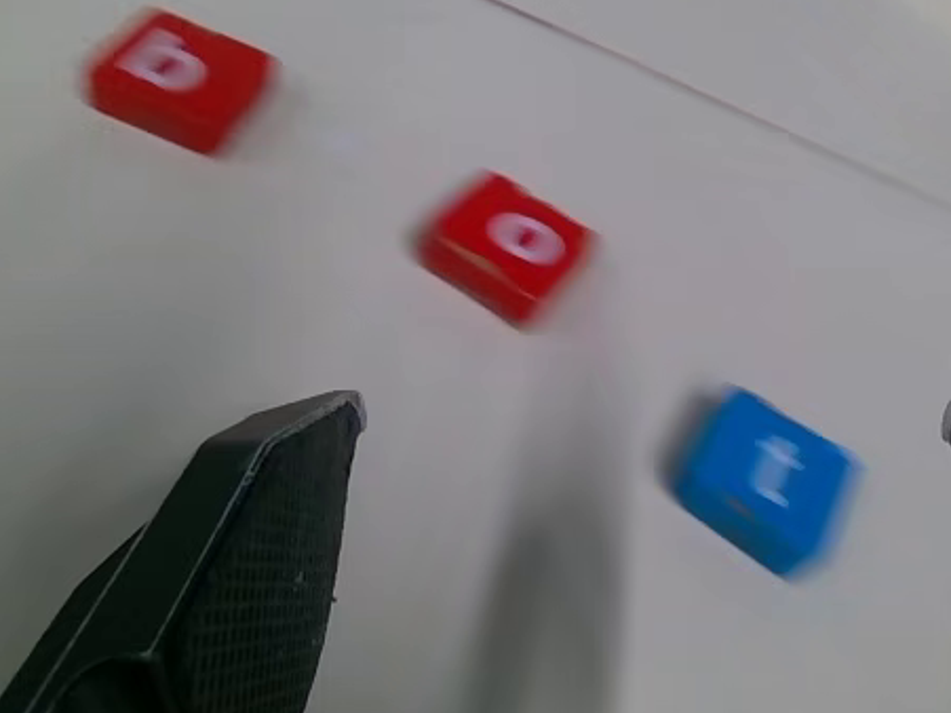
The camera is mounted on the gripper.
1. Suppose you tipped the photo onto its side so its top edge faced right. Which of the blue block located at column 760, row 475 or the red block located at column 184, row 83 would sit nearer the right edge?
The red block.
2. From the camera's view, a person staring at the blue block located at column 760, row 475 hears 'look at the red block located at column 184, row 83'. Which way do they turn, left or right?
Left.
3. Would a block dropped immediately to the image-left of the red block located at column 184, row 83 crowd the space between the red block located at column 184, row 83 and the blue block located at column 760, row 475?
No.
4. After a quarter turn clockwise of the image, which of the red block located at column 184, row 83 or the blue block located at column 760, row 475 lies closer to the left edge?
The blue block.
